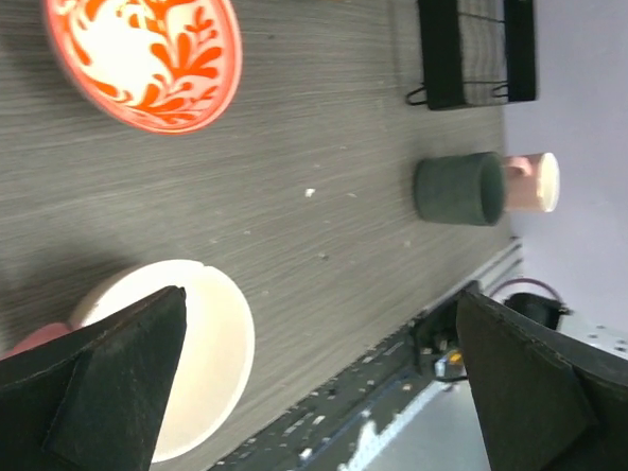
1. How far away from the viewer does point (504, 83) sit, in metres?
About 0.731 m
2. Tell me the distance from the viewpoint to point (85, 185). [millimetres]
About 286 mm
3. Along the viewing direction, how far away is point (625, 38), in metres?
About 0.680 m
